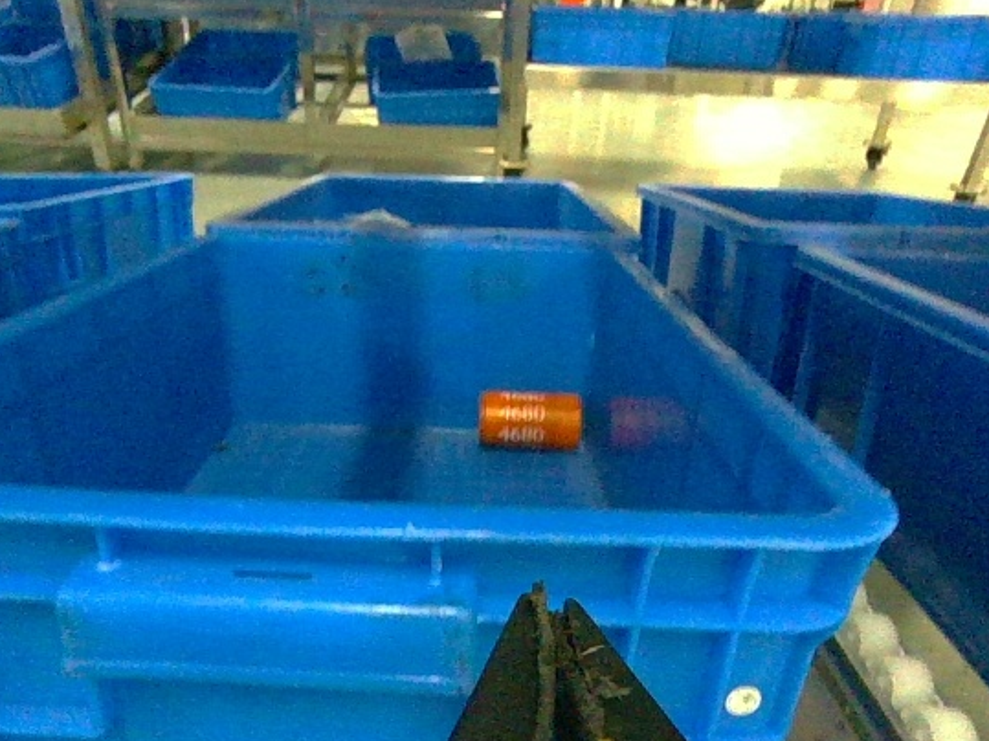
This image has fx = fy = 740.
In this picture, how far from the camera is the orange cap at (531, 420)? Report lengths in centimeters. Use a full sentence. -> From where the picture was taken, the orange cap at (531, 420) is about 56.3 cm away.
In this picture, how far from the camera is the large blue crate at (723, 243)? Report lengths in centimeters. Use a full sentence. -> From where the picture was taken, the large blue crate at (723, 243) is about 66.8 cm away.
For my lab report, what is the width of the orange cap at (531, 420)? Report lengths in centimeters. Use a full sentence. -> The real-world width of the orange cap at (531, 420) is close to 4.2 cm.
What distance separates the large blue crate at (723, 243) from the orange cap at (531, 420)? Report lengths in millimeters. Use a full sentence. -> The estimated distance from the orange cap at (531, 420) to the large blue crate at (723, 243) is 271 mm.
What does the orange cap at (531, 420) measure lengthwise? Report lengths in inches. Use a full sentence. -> The maximum extent of the orange cap at (531, 420) is roughly 3.1 in.
